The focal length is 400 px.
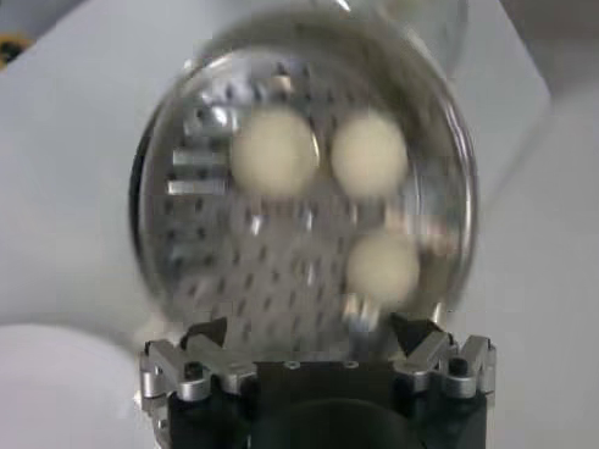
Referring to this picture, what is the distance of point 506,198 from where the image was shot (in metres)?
0.693

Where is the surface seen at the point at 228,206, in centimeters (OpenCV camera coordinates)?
(-6.0, -1.5, 33.7)

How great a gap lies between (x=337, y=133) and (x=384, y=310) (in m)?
0.175

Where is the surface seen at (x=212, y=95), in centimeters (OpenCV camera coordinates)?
(-7.0, -10.4, 32.5)

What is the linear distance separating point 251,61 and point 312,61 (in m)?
0.060

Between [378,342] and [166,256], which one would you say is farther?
[378,342]

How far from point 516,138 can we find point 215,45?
24.96 inches

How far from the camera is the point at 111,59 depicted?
0.424 m

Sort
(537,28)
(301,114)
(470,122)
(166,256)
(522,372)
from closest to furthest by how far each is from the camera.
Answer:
(166,256)
(301,114)
(522,372)
(470,122)
(537,28)

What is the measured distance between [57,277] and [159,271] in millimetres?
170

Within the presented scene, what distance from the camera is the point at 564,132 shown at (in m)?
0.707

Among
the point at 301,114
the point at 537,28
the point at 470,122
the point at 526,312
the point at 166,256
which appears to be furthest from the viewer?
the point at 537,28

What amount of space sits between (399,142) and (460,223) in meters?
0.104

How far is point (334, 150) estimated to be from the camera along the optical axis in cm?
36.7

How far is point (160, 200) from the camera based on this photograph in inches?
12.15

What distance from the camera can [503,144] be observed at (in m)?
0.705

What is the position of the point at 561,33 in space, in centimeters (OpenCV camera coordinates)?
(59.3, -43.2, 91.8)

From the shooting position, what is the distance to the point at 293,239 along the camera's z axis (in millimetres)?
367

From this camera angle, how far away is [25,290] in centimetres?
39.3

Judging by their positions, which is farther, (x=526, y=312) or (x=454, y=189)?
(x=526, y=312)

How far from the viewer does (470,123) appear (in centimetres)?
66.6

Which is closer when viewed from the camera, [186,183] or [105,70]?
[186,183]

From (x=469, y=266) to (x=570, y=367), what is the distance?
18.7cm
